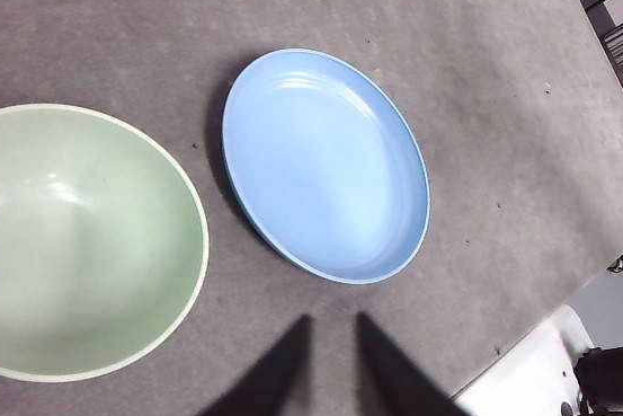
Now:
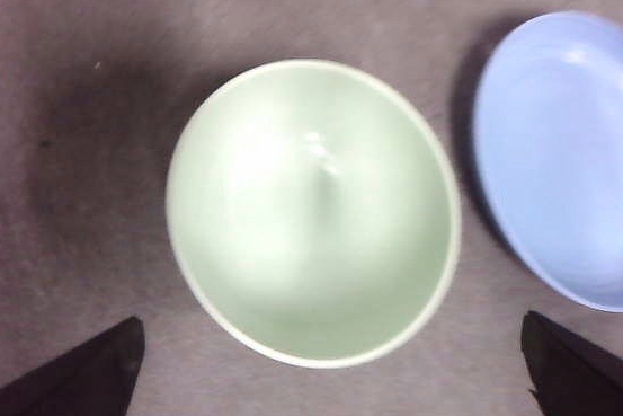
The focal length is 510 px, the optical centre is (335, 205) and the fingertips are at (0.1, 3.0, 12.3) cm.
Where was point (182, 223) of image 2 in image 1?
out of view
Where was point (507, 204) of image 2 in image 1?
[267, 212]
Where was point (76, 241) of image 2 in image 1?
out of view
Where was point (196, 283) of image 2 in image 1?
out of view
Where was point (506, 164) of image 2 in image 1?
[261, 179]
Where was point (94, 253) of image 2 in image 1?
out of view
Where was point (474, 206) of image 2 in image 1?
[241, 220]
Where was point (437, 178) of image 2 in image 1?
[186, 196]
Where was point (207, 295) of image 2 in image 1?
out of view
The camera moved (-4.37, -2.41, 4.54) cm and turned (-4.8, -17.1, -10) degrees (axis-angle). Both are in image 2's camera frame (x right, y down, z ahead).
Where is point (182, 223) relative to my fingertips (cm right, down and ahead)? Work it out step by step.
Same point in image 1: out of view, so can't triangulate
Depth by eye ≈ 20.9 cm
Right of the camera = (x − centre x) × depth / focal length = (182 − 335) × 20.9 / 510 = -6.3 cm
Down from the camera = (y − centre y) × depth / focal length = (223 − 205) × 20.9 / 510 = 0.7 cm
Offset = (right, down, depth) − fingertips = (-6.3, 0.7, 20.9) − (0.1, 3.0, 12.3) = (-6.4, -2.3, 8.6) cm
Between the fingers? no
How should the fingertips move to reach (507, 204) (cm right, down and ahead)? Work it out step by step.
Same point in image 1: (267, 212)
Lens distortion: small
With the camera's turn undone = (267, 212) rotated by (4.8, 17.1, 10) degrees = (423, 170)
Parallax in x = 423 − 507 = -84 px
Pixels from centre = 423 − 335 = 88 px
Depth = (focal length × move right − pixels from centre × move ahead) / parallax = (510 × (-4.37) − 88 × 4.54) / (-84) = (-2228.7 − 399.52) / (-84) = -2628.22 / (-84) = 31.3 cm
Right of the camera = (x − centre x) × depth / focal length = (507 − 335) × 31.3 / 510 = 10.6 cm
Down from the camera = (y − centre y) × depth / focal length = (204 − 205) × 31.3 / 510 = -0.1 cm
Offset = (right, down, depth) − fingertips = (10.6, -0.1, 31.3) − (0.1, 3.0, 12.3) = (10.5, -3.1, 19.0) cm
Between the fingers? no
